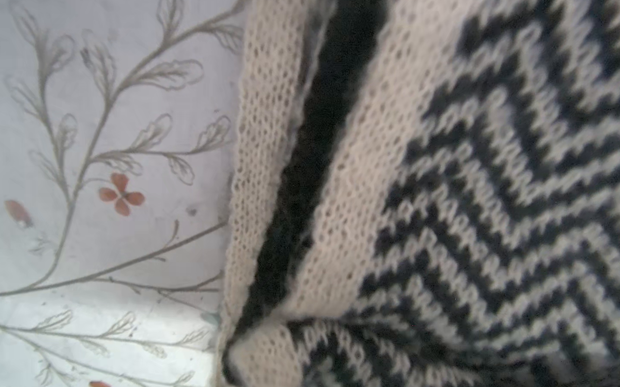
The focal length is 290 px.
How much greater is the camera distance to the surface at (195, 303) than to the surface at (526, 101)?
2.5 cm
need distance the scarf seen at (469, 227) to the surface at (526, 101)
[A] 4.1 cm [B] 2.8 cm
B
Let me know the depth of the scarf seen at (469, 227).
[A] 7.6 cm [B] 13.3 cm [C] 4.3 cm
A
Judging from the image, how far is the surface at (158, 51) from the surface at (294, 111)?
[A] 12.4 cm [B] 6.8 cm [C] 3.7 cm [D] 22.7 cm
C
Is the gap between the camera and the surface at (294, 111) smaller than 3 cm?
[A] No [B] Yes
A
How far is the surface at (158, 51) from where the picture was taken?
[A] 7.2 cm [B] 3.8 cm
A
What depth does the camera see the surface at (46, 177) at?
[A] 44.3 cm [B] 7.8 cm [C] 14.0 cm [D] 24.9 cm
B
